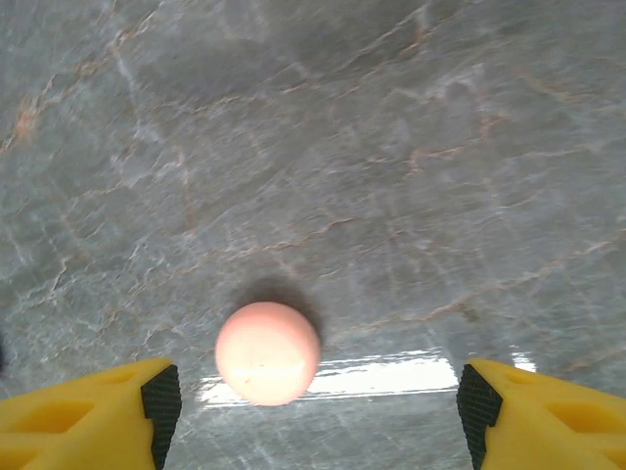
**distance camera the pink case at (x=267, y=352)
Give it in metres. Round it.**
around 0.17 metres

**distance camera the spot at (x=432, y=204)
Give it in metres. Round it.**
around 0.17 metres

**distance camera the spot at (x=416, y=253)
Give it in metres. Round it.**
around 0.17 metres

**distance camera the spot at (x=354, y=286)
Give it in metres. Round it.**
around 0.18 metres

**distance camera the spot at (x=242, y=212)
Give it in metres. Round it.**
around 0.18 metres

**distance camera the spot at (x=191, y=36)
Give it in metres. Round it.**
around 0.17 metres

